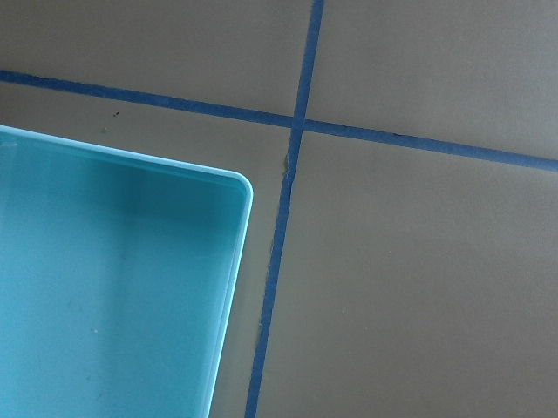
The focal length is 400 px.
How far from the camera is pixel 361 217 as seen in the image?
363 mm

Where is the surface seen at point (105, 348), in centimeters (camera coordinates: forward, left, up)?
(36.4, 15.8, -12.8)

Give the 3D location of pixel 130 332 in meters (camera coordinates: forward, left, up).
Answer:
(0.364, 0.135, -0.113)

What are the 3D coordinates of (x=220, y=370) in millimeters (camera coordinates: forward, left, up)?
(368, 55, -149)

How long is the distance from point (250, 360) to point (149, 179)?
0.188 m

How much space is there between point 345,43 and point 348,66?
0.79 inches

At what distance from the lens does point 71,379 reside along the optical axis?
365mm

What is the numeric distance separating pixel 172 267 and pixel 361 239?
0.172 m

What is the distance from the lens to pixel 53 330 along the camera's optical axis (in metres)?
0.364

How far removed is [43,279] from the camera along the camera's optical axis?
36.2 cm

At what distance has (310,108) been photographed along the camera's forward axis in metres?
0.359

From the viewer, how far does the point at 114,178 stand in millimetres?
359

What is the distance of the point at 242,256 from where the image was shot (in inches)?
14.33

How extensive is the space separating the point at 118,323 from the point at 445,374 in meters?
0.302

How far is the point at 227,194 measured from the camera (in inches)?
14.21

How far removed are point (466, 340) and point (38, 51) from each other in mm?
464

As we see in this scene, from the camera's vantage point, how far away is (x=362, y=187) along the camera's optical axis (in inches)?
14.26

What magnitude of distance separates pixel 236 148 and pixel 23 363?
276 millimetres
